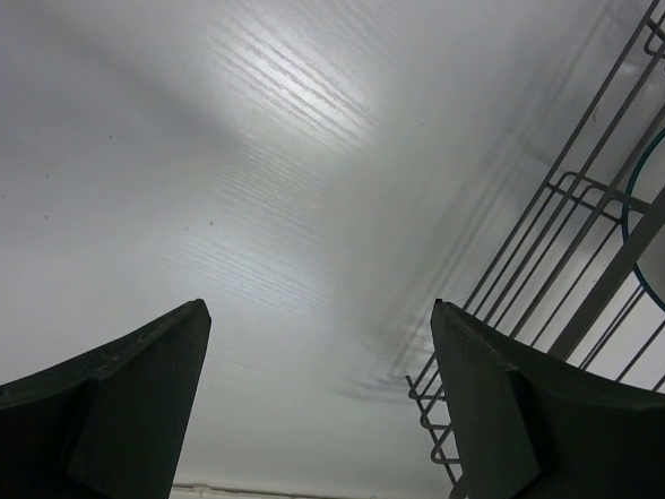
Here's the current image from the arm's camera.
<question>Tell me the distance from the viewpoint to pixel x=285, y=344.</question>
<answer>~0.31 meters.</answer>
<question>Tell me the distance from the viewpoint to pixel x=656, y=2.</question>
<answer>~0.28 meters.</answer>
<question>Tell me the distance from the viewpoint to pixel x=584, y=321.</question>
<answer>~0.25 meters.</answer>
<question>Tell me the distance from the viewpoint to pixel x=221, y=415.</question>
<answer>~0.32 meters.</answer>
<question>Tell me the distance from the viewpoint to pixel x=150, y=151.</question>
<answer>~0.22 meters.</answer>
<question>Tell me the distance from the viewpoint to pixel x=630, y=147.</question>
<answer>~0.34 meters.</answer>
